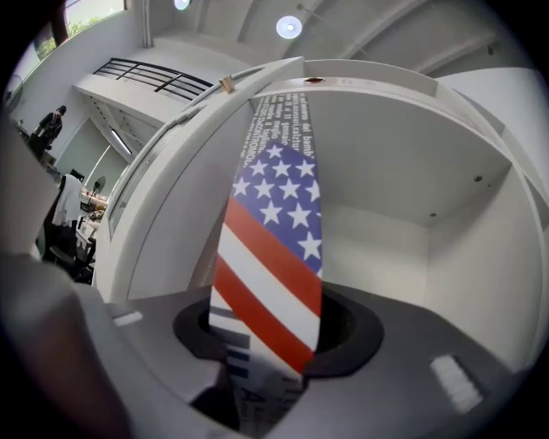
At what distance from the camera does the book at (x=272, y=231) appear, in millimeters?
57 millimeters.
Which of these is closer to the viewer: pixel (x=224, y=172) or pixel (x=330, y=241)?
Pixel (x=224, y=172).
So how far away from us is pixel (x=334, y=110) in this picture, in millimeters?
119 millimeters.
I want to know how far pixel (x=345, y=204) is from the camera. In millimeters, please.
283 millimeters.
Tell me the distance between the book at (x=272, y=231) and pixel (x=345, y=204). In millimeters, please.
283 millimeters.
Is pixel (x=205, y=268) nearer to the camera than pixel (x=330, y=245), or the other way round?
Pixel (x=205, y=268).
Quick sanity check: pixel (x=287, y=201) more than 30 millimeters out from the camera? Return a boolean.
True
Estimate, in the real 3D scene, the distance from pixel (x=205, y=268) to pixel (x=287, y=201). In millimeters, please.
131 millimeters.
